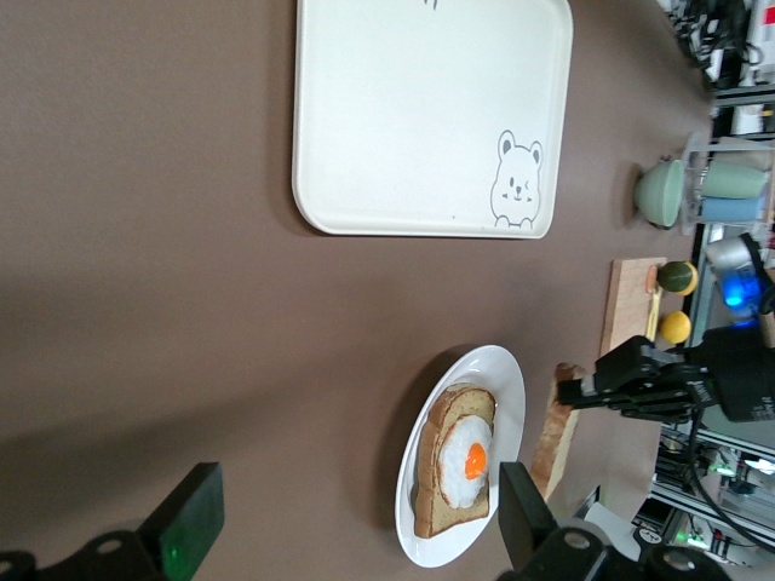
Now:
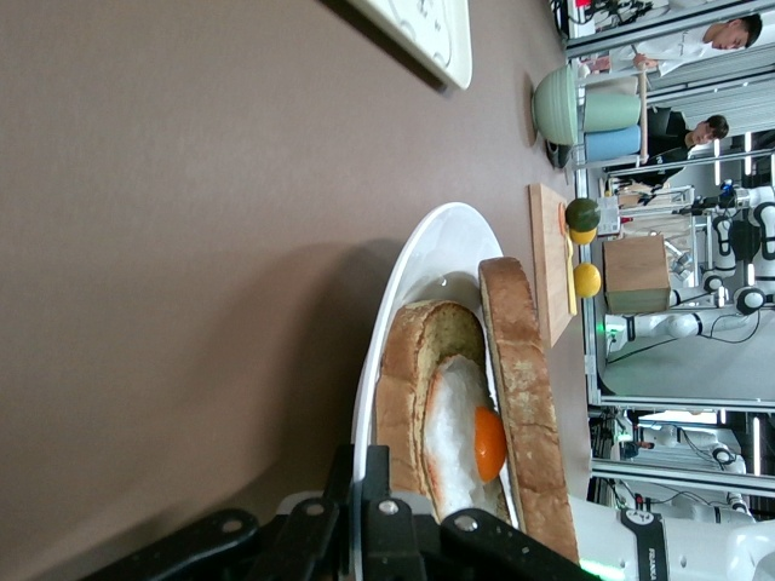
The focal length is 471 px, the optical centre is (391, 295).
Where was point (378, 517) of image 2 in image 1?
on the gripper
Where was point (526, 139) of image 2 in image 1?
[619, 223]
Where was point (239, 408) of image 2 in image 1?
[383, 426]
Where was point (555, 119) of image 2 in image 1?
[651, 206]
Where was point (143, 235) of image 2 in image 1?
[365, 369]
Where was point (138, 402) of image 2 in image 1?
[355, 423]
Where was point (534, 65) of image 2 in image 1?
[648, 150]
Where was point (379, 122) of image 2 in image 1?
[472, 282]
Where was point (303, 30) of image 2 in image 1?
[437, 259]
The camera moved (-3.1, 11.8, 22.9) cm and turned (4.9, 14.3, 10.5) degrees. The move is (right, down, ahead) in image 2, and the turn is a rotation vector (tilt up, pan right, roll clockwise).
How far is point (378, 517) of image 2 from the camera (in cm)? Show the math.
In image 1: it moves with the camera, so can't triangulate
Estimated depth ≈ 11.3 cm
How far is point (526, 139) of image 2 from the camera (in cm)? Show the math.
In image 1: (619, 223)
Lens distortion: small
With the camera's turn undone = (619, 223) rotated by (-4.9, -14.3, -10.5) degrees = (474, 241)
Disparity in y = 241 - 139 = 102 px
Pixels from centre = 241 - 295 = -54 px
Depth = (focal length × move down - pixels from centre × move ahead) / disparity = (471 × 11.8 - (-54) × 22.9) / 102 = (5557.8 - (-1236.6)) / 102 = 6794.4 / 102 = 66.6 cm
